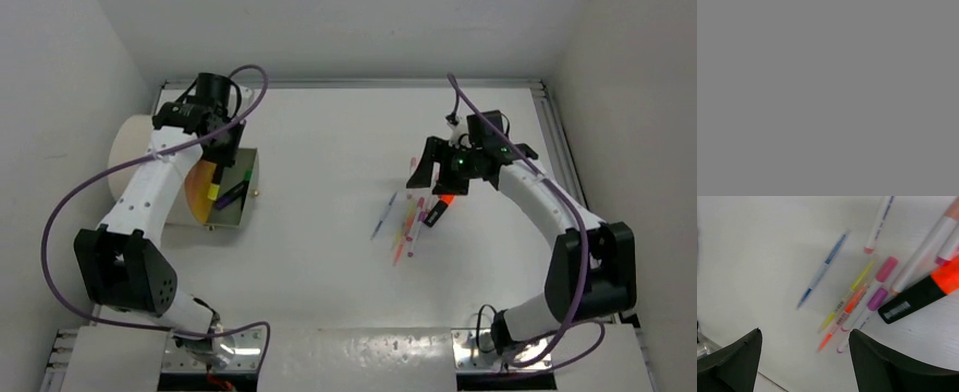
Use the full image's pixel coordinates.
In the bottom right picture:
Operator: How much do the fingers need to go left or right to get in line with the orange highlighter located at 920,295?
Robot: right 0.124m
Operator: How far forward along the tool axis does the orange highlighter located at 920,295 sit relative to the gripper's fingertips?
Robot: 0.058m
